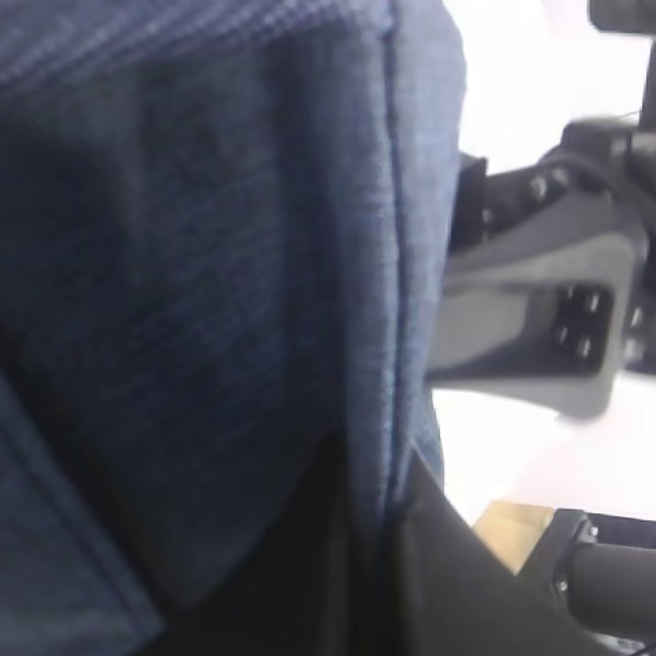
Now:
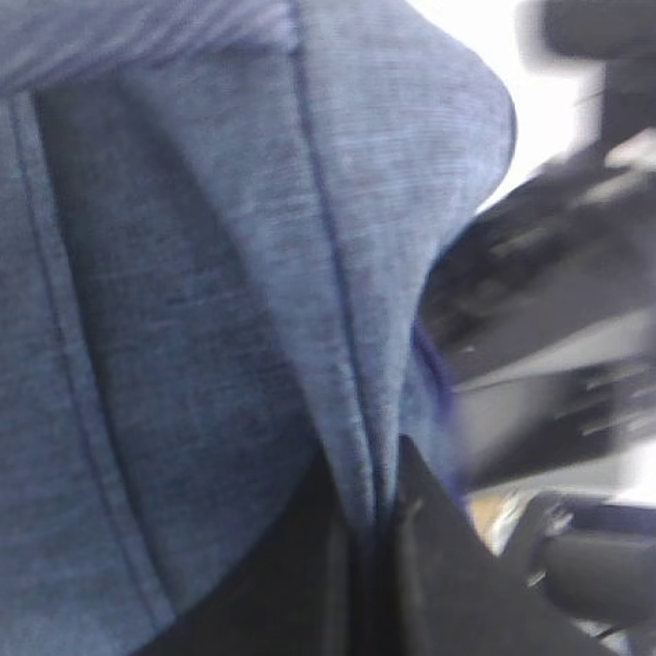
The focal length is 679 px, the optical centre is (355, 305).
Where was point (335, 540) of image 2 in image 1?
on the gripper
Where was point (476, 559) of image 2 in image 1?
on the gripper
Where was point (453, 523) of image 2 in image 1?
on the gripper
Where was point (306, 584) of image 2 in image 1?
on the gripper
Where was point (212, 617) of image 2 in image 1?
on the gripper
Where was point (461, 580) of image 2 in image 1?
on the gripper
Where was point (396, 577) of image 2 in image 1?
on the gripper
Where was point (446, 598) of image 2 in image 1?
on the gripper
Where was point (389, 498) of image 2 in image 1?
on the gripper
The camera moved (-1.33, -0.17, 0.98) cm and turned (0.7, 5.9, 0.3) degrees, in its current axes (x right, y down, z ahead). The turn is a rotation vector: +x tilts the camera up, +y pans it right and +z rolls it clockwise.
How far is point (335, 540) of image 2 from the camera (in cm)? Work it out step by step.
Same point in image 1: it moves with the camera, so can't triangulate
Depth by eye ≈ 8.3 cm
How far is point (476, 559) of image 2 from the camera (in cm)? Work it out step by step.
Same point in image 1: it moves with the camera, so can't triangulate
Depth by eye ≈ 7.9 cm
